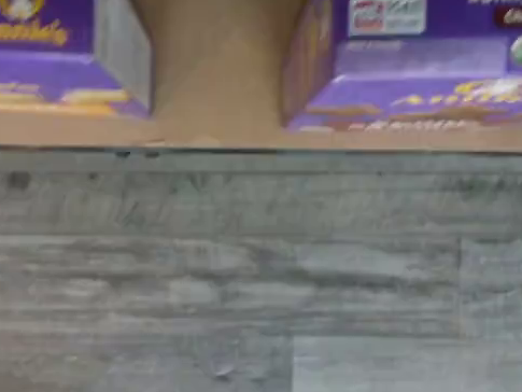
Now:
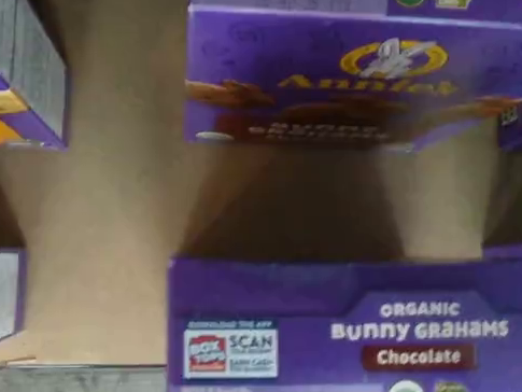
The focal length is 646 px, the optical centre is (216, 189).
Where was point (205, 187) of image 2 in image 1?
out of view
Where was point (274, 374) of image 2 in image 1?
[422, 30]
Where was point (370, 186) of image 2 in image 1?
out of view
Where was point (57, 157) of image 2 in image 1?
out of view
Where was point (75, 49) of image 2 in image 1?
out of view
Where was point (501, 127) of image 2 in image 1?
out of view
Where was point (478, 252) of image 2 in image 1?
out of view
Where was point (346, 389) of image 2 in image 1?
[478, 41]
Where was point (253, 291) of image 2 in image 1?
out of view
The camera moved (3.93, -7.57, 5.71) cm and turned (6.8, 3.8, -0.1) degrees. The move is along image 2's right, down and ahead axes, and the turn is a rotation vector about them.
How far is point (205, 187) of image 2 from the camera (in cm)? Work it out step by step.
Match in image 1: out of view, so can't triangulate
Estimated depth ≈ 38.1 cm
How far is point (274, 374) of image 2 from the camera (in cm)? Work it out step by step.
Match in image 1: (422, 30)
Lens distortion: small
With the camera's turn undone = (422, 30) rotated by (-6.8, -3.8, 0.1) degrees = (372, 112)
Shift in y = 112 - 374 = -262 px
Pixels from centre = 112 - 189 = -77 px
Depth = (focal length * move down - pixels from centre * move ahead) / shift = (646 * (-7.57) - (-77) * 5.71) / (-262) = (-4890.22 - (-439.67)) / (-262) = -4450.55 / (-262) = 17.0 cm
